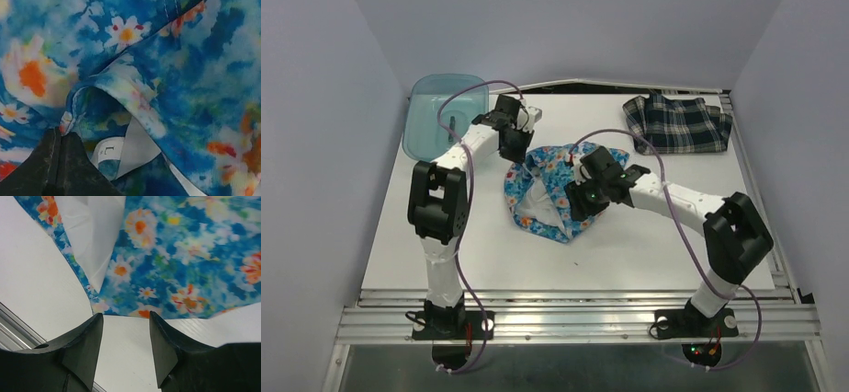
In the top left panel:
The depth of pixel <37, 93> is 17.1 centimetres.
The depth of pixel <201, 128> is 17.4 centimetres.
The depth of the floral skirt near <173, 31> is 17.6 centimetres.
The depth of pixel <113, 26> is 16.8 centimetres.
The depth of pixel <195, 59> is 17.3 centimetres.
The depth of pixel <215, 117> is 17.2 centimetres.
